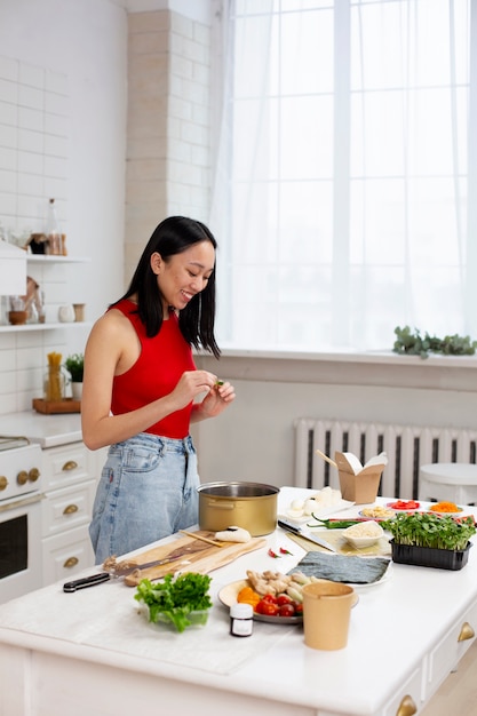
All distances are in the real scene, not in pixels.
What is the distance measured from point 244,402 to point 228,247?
93 centimetres

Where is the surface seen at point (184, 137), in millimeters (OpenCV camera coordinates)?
(-306, -1253, 5508)

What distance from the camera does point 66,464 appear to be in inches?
170

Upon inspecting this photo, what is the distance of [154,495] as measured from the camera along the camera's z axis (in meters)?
2.67

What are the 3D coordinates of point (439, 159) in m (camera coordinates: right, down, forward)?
(1.07, -1.06, 5.14)

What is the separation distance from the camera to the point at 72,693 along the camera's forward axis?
73.4 inches

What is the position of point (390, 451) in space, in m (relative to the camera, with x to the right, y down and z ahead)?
(0.80, 0.49, 5.07)

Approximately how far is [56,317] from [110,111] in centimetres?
123

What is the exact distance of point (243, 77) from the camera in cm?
559

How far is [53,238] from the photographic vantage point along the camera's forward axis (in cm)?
471

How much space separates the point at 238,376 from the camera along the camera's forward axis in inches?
217

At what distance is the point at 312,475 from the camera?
5.28 metres

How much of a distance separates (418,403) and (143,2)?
105 inches

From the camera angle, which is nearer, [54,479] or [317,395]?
[54,479]

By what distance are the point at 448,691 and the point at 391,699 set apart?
2.35 metres

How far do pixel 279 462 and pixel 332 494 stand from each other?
2.52 metres

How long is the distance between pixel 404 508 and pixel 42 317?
7.85 ft

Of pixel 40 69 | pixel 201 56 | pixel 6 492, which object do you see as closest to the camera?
pixel 6 492

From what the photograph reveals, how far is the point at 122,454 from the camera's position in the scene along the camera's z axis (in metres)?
2.67

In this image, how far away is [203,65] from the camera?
5637 mm

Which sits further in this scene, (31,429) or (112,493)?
(31,429)

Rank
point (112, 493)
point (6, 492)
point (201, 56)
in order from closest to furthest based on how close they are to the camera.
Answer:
point (112, 493)
point (6, 492)
point (201, 56)

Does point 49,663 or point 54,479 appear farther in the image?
point 54,479
